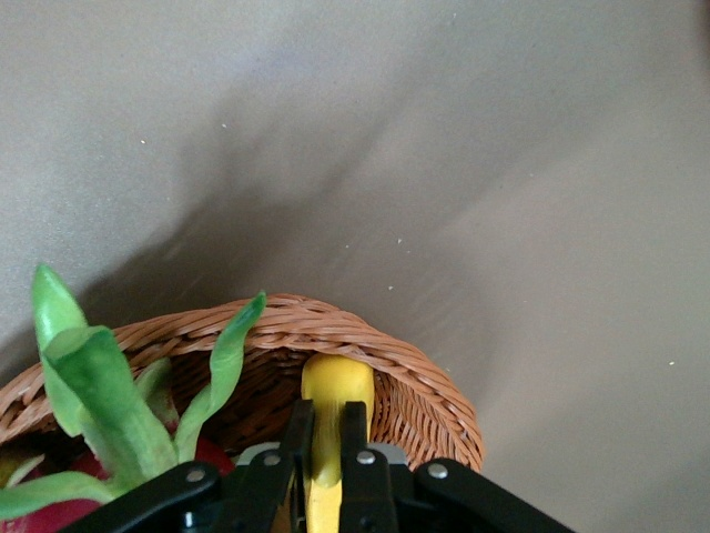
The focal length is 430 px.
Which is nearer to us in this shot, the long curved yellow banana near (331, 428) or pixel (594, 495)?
Should be the long curved yellow banana near (331, 428).

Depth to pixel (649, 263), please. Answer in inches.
The camera is 10.8 inches from pixel (649, 263).

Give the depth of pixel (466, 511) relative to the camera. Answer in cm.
9.4 centimeters from the camera.

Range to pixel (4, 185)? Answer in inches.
Its depth is about 7.6 inches.

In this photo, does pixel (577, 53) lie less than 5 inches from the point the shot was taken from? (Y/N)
N

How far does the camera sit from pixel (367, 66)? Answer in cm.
Estimated at 19.5 centimeters.

